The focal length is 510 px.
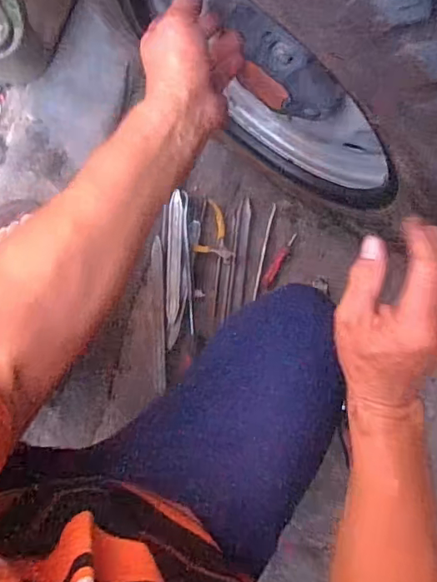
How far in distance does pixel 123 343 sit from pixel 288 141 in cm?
36.6

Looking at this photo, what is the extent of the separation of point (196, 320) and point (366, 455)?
1.334 ft

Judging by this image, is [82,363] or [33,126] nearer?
[33,126]

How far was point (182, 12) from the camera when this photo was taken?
0.363 metres

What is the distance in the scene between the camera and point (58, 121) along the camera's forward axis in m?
0.632

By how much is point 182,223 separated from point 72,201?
0.403 m

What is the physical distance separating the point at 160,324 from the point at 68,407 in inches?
6.51

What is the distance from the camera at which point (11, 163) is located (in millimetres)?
634

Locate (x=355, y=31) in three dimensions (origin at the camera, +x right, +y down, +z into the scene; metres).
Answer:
(0.073, -0.139, 0.258)

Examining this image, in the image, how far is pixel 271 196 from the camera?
0.747 m

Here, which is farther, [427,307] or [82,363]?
[82,363]

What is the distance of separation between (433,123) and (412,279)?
0.322 ft

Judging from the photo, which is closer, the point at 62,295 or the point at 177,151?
the point at 62,295

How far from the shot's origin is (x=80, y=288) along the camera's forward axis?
0.314 meters

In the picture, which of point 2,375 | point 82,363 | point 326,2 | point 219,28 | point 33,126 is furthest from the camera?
point 82,363

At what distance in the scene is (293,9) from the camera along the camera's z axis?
27.4 centimetres

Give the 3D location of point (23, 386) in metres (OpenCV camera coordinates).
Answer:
(-0.109, 0.052, 0.295)

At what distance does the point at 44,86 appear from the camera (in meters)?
0.618

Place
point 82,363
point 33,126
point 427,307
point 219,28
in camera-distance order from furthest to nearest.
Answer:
point 82,363 → point 33,126 → point 219,28 → point 427,307

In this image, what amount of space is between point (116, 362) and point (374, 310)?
0.471 m

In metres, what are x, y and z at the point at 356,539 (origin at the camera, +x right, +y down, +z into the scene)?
(0.097, 0.172, 0.381)

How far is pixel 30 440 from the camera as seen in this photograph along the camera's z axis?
68.0cm

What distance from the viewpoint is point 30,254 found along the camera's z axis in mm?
302
